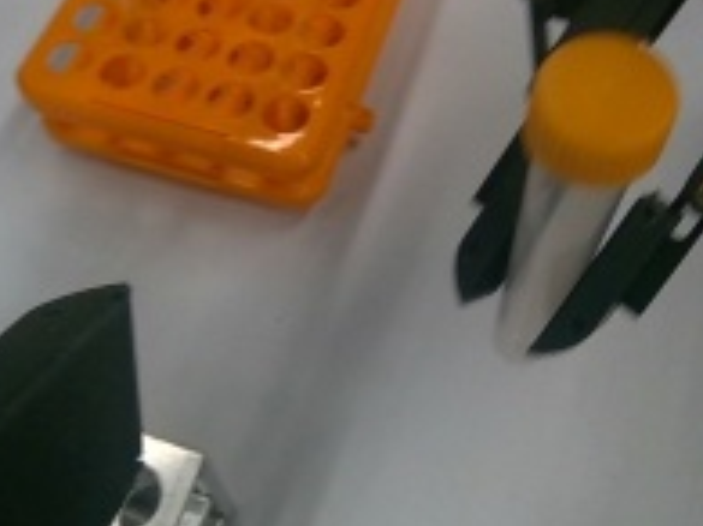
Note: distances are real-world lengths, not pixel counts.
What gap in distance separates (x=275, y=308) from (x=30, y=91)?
0.412 feet

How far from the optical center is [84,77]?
305mm

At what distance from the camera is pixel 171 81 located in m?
0.309

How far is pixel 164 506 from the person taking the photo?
20.6 cm

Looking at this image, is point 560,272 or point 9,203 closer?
point 560,272

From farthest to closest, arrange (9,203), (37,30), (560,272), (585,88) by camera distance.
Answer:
(37,30), (9,203), (560,272), (585,88)

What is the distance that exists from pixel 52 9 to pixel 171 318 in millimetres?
180

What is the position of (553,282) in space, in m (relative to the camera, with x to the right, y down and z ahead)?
(0.038, 0.004, 0.147)

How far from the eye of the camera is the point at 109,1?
0.324 metres

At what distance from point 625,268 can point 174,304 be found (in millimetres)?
204

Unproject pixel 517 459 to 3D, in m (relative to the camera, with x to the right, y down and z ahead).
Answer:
(0.062, 0.073, 0.288)

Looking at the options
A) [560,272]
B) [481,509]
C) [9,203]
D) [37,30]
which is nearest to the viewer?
[560,272]

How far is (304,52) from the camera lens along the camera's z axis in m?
0.313

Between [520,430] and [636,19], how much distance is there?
7.16 inches

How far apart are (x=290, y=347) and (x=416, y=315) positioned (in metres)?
0.052

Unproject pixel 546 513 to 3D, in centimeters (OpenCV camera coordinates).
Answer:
(7.0, 9.0, 27.9)

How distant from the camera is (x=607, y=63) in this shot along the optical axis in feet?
0.372

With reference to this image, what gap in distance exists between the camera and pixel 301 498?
0.917 feet

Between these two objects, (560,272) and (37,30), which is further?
(37,30)

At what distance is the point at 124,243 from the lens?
0.326m

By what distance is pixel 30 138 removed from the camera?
1.145 feet

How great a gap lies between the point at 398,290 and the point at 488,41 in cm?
14.4

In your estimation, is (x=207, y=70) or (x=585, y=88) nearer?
(x=585, y=88)
